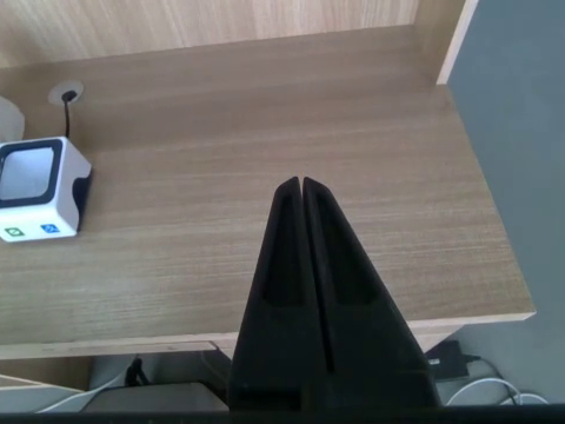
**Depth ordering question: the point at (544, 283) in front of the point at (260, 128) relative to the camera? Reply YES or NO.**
NO

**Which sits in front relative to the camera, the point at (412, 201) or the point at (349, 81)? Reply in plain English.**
Comparing the point at (412, 201) with the point at (349, 81), the nearer to the camera is the point at (412, 201).

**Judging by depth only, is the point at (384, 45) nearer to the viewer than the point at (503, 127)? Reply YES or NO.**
YES

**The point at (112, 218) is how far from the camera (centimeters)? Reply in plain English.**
The camera is separated from the point at (112, 218) by 46 cm.

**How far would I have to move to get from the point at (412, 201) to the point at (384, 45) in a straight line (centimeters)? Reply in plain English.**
The straight-line distance between the point at (412, 201) and the point at (384, 45) is 28 cm.

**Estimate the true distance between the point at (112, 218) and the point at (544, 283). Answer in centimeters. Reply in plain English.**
The segment joining the point at (112, 218) and the point at (544, 283) has a length of 117 cm.

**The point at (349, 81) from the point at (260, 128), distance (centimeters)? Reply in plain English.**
The direct distance between the point at (349, 81) and the point at (260, 128) works out to 15 cm.

